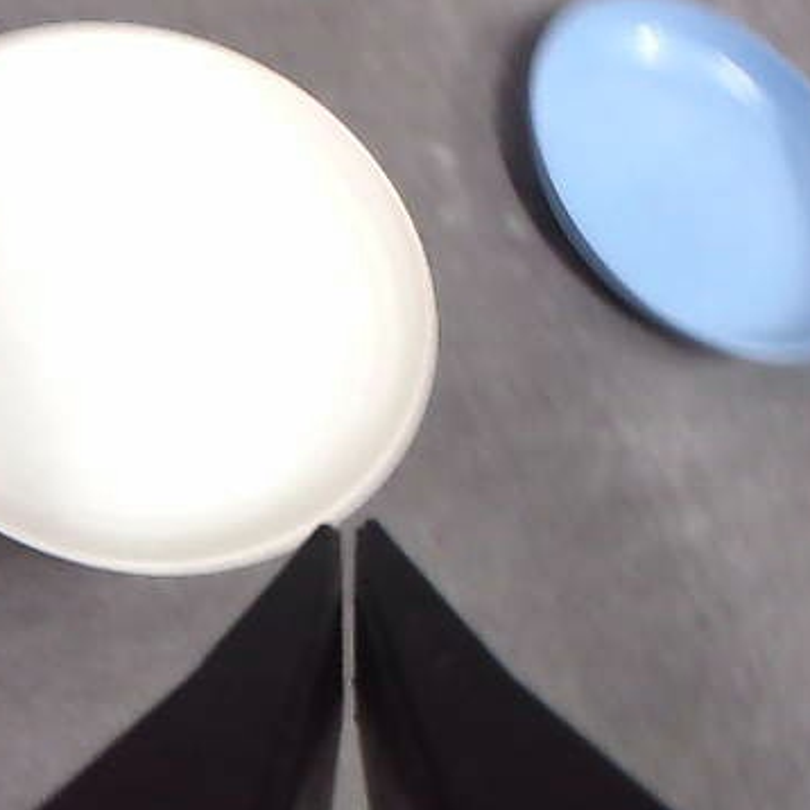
What distance lies between the white plate at pixel (127, 295) and the tips of the gripper?
254 millimeters
What's the along-axis gap between the gripper tips and the blue plate at pixel (707, 173)?
399 millimeters
The blue plate at pixel (707, 173), left of the hand or right of it?
Right
